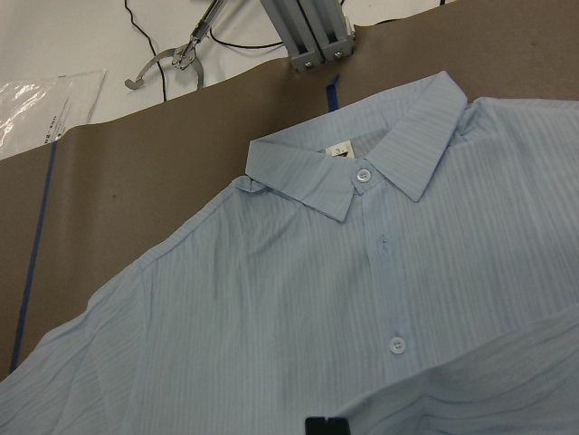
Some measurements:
- Tell me the distance from the viewpoint to the point at [61, 161]. (in centimeters) Roughly is fine.
- Around 56 centimeters.
- At what distance from the camera does the point at [436, 144] appear, in centimeters? Roughly is fine.
- Around 36 centimeters.
- How much further from the camera does the point at [336, 16] appear to be than the point at [287, 419], in centimeters? Roughly is fine.
- Around 6 centimeters.
- Camera-to-point at [150, 304] range, in centimeters? Roughly is fine.
- Around 42 centimeters.
- How far into the scene is the point at [261, 223], counting from the camera, in centimeters? Roughly is fine.
- Around 41 centimeters.
